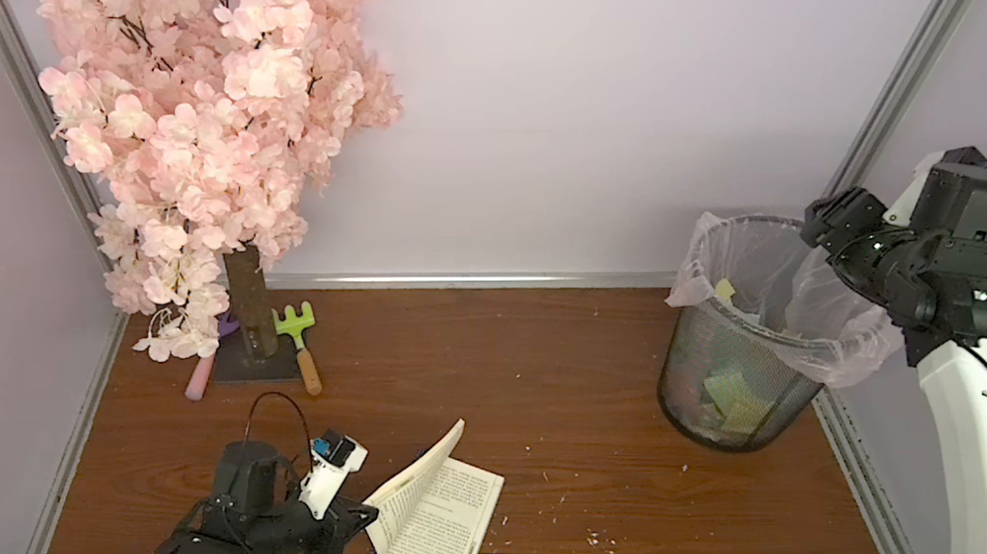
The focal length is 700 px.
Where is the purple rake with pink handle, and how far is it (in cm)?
(195, 390), 107.4 cm
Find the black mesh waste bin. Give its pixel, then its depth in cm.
(729, 384), 94.3 cm
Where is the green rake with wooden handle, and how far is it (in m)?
(292, 324), 1.164 m
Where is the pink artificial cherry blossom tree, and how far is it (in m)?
(213, 90), 0.660 m
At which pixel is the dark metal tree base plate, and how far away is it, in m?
(233, 365), 1.128 m
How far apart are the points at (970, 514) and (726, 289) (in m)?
0.585
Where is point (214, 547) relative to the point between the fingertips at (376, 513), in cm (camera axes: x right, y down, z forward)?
-13.9, -1.6, -19.8
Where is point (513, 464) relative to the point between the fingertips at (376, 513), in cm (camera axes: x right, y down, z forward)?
18.9, -3.2, 15.7
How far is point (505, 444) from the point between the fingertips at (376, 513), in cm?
25.6
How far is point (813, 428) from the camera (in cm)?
104.9
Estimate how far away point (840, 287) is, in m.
0.896
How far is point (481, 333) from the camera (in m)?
1.183
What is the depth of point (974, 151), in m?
0.627
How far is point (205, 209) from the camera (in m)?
0.650
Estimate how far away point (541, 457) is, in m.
1.022
